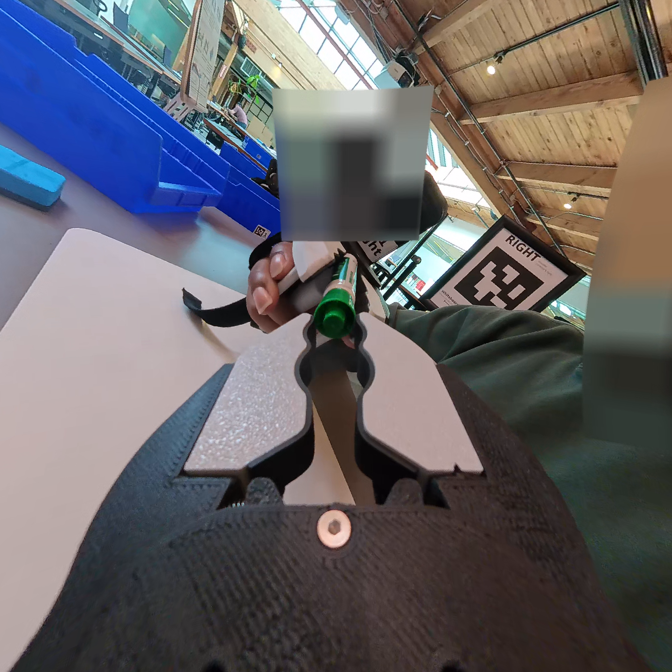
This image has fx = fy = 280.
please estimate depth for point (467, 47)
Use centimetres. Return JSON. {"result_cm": 357.4}
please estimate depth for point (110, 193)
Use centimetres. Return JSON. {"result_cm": 34.7}
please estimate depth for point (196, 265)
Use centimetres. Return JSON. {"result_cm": 36.3}
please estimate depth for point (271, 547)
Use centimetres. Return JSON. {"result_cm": 4.7}
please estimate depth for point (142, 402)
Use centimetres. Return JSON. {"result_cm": 18.1}
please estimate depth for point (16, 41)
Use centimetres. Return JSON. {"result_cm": 28.1}
